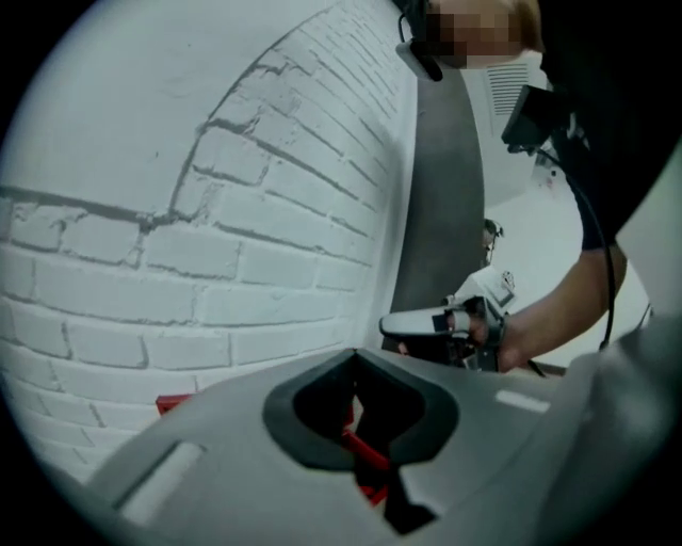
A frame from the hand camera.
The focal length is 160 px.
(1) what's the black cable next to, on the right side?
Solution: The black cable hangs next to the person's arm.
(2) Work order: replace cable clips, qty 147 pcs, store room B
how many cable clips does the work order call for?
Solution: 147 pcs
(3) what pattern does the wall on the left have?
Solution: Brickwork, partly plastered over
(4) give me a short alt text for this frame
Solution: Gripper view of a person beside a white wall
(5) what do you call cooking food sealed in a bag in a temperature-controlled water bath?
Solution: Sous vide
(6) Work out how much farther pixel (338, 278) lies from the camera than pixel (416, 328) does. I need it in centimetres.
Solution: The gap is 16.7 cm.
